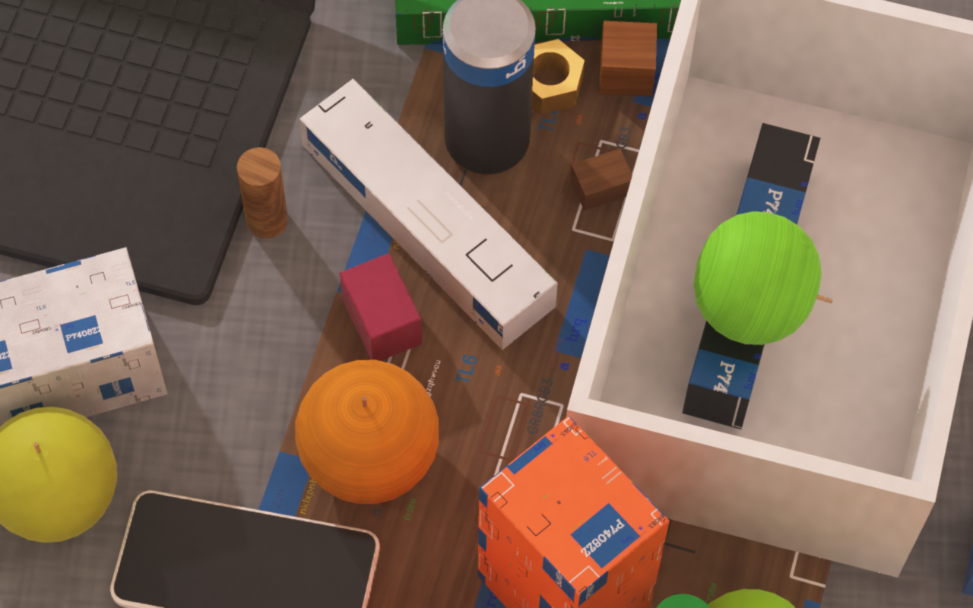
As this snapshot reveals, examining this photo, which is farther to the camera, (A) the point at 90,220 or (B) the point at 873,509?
(A) the point at 90,220

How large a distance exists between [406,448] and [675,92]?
26.5 cm

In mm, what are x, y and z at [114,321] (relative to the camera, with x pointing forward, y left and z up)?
(1356, 211, -10)

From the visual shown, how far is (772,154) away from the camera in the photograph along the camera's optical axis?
1433mm

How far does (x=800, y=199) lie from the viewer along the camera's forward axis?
4.660ft

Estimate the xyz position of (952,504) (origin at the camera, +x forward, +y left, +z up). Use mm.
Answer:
(1390, -271, -116)

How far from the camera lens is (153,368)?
137.9 centimetres

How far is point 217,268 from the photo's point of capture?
1441 mm

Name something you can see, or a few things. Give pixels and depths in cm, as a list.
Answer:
- cylinder [262, 192]: 140.9 cm
- nut [563, 64]: 150.3 cm

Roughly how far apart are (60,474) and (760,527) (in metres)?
0.393

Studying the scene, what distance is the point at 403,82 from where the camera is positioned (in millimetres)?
1510

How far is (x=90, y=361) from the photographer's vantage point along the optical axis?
1346mm

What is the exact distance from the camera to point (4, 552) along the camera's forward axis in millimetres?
1372

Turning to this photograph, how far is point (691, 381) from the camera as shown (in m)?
1.369

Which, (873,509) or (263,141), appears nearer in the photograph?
(873,509)

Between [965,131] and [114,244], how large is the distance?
0.526 meters

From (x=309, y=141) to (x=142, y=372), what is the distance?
0.622 feet

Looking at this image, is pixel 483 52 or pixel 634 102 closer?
pixel 483 52
